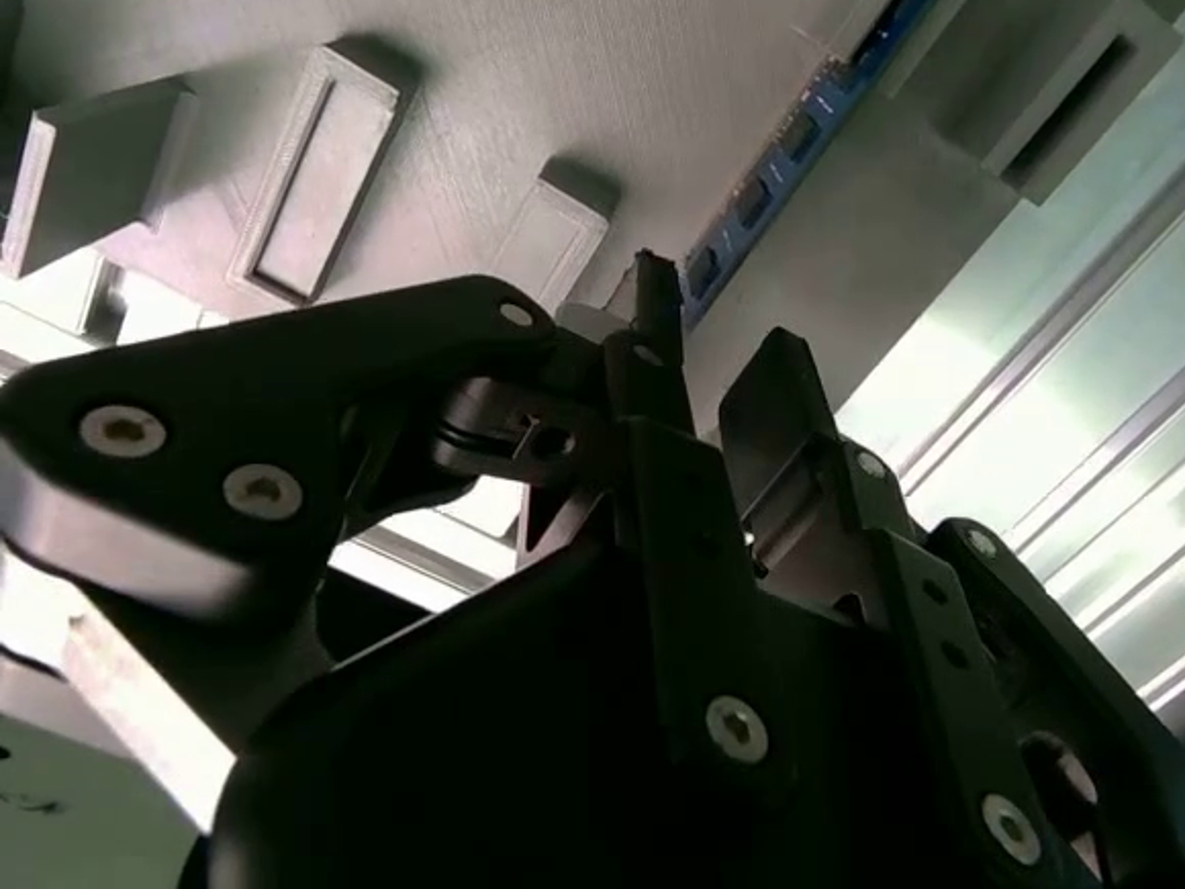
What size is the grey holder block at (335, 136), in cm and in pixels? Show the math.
Real span: about 5.7 cm
Endpoints: (272, 296), (372, 46)
Span in the image = sqrt((372 - 272)^2 + (296 - 46)^2) = 269 px
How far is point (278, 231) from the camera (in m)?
0.17
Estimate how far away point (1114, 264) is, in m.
0.19
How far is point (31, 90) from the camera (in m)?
0.17
